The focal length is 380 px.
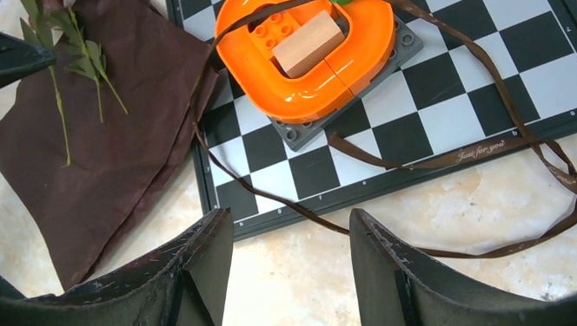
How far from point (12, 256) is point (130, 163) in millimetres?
202

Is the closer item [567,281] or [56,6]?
[567,281]

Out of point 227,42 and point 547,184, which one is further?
point 227,42

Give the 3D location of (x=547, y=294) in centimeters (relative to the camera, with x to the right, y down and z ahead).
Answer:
(17.0, 8.6, 23.8)

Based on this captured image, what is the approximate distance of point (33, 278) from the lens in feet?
1.376

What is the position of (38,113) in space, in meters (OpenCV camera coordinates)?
(-0.305, -0.061, 0.463)

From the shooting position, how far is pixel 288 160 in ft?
1.004

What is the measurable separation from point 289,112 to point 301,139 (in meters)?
0.024

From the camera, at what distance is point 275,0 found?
309 millimetres

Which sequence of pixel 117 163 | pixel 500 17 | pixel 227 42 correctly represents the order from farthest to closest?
pixel 117 163, pixel 227 42, pixel 500 17

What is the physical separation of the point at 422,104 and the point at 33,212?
1.433ft

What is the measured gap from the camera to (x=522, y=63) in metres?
0.253

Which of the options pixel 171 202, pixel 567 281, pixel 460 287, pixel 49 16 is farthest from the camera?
pixel 49 16

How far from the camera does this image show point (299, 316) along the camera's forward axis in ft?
0.978

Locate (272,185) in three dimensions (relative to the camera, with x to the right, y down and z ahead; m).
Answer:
(-0.013, 0.018, 0.307)

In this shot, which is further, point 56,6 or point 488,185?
point 56,6

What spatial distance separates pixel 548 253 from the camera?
0.242 meters

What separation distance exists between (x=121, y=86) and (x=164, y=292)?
1.301ft

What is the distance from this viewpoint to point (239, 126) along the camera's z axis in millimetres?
331

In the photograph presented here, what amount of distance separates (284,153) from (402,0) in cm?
14.4

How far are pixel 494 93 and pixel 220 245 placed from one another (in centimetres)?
22.5

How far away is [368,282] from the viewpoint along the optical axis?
0.111 m

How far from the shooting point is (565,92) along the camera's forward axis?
240 mm
